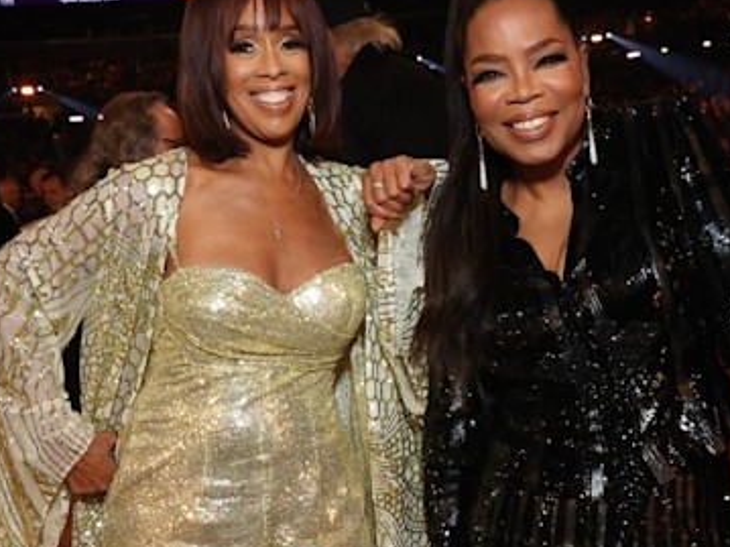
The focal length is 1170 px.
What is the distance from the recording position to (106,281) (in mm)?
2233

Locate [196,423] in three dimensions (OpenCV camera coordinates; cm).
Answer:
(-30, 27, 209)

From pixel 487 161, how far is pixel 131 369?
0.82 m

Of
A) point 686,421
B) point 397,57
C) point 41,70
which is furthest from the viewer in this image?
point 41,70

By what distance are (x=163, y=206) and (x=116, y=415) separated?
16.5 inches

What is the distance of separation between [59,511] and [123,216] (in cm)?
62

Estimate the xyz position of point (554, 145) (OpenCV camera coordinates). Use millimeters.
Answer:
(267, -181, 1642)

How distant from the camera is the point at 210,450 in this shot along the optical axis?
207cm

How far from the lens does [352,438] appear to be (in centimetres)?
228

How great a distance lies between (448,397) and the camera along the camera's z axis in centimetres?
177

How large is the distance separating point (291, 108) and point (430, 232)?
494 mm

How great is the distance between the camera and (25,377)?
2.26 meters

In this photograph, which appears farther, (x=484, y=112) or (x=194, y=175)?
(x=194, y=175)

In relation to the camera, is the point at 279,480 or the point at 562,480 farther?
the point at 279,480

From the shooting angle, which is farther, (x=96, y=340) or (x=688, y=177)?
(x=96, y=340)

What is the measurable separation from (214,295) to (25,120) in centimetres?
2427

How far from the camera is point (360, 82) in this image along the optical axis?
3.85 metres

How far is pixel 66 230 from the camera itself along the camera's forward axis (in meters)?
2.20

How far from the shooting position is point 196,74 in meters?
2.15

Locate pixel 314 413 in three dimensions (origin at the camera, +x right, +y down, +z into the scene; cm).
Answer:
(-9, 26, 214)

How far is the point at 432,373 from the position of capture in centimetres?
179

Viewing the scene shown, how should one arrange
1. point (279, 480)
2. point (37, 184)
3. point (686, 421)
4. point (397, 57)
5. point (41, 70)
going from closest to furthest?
point (686, 421) < point (279, 480) < point (397, 57) < point (37, 184) < point (41, 70)

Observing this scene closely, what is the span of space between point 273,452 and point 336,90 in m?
0.72
